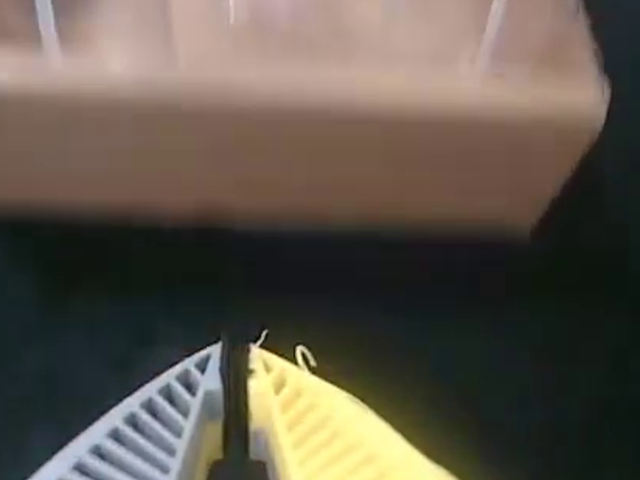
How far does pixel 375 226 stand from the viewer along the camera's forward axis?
0.206 m

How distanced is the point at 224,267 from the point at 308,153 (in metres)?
0.039

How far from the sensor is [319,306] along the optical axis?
0.619 ft

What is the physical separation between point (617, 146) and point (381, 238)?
0.090 m

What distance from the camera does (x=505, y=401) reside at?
0.179 m

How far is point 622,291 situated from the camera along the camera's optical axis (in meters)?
0.200

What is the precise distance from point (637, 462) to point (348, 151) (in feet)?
0.343

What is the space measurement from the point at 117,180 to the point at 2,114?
33mm

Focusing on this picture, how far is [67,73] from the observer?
164mm

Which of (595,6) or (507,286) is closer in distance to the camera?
(507,286)

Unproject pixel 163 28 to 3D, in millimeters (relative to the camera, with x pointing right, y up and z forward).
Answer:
(-52, 70, 236)

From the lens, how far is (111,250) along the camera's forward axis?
7.58 inches

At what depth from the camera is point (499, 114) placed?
0.562 ft

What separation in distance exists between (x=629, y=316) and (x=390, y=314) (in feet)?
0.218

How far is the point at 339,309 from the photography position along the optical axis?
189 mm

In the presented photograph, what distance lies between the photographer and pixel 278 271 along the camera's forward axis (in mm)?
194

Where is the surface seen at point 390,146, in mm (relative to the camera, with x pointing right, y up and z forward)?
(18, 24, 180)

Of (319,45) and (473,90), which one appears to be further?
(319,45)

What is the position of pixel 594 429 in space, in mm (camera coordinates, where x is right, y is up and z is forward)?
(68, -47, 176)

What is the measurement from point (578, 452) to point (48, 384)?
130mm

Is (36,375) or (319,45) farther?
(319,45)
